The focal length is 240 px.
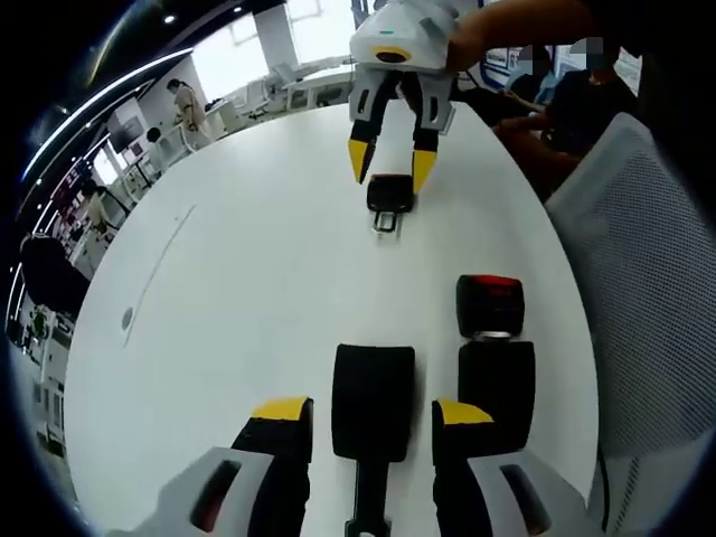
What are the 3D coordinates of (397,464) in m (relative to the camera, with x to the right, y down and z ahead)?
(0.019, 0.122, 0.128)

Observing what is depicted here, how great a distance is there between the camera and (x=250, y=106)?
2.301m

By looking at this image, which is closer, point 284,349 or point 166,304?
point 284,349

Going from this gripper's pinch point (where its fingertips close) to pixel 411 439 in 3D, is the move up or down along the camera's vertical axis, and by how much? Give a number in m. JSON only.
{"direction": "down", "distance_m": 0.046}

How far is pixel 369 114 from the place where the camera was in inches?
7.70

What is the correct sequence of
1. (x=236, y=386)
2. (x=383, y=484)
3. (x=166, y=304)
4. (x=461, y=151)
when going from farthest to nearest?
(x=461, y=151) > (x=166, y=304) > (x=236, y=386) > (x=383, y=484)

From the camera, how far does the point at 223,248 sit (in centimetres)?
25.3

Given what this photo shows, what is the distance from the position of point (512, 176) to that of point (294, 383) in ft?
1.198

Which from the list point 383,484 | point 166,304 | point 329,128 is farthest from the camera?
point 329,128

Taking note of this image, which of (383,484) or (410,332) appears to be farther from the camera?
(410,332)

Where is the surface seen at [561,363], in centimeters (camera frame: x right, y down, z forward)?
(16.1, 6.4, 14.4)

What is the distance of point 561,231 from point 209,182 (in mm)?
601

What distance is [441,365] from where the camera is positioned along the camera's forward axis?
162 mm

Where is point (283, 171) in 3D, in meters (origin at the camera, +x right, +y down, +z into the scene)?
(-0.136, -0.181, 0.329)

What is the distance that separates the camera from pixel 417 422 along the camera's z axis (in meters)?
0.143

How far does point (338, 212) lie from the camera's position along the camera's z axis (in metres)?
0.257

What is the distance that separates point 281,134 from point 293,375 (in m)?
0.519

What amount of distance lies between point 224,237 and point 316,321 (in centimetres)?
18.6

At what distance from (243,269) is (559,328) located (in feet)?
1.042

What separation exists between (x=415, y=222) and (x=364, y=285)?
0.294 ft

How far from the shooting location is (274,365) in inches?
6.86

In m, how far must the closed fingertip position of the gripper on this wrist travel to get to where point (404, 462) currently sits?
0.066

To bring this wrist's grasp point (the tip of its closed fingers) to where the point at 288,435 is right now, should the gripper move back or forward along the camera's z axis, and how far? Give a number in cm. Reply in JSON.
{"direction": "back", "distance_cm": 4.5}

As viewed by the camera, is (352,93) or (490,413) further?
(352,93)

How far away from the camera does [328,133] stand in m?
0.394

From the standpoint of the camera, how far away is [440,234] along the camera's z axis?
0.224m

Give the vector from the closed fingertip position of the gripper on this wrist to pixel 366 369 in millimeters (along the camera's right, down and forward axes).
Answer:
(-5, -8, 22)
